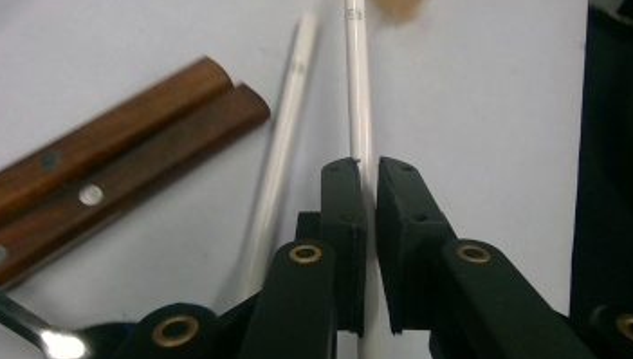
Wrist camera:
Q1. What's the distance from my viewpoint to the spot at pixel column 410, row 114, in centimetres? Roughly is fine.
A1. Around 15cm

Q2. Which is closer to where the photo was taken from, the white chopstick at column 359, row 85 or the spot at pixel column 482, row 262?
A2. The spot at pixel column 482, row 262

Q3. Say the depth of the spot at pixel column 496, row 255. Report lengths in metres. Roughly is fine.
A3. Around 0.07m

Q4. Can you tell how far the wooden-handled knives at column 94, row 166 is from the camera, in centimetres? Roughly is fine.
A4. Around 12cm

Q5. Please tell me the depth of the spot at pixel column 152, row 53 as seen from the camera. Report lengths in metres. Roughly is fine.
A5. Around 0.15m

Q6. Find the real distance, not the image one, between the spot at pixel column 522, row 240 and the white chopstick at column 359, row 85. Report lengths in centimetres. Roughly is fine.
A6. Around 8cm

